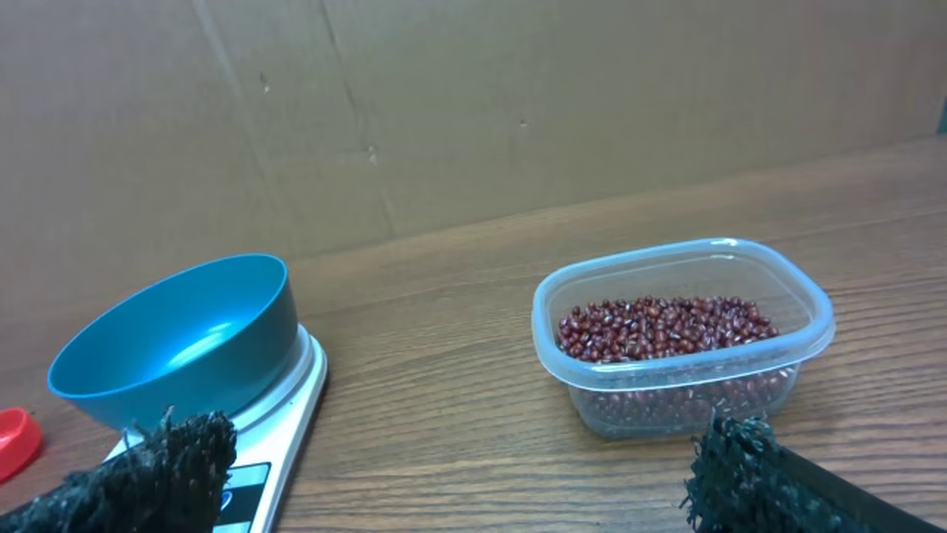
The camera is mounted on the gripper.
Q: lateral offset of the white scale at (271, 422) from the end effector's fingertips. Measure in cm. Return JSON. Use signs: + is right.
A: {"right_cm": -14}
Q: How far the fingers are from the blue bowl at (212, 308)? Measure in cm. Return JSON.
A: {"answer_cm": 41}
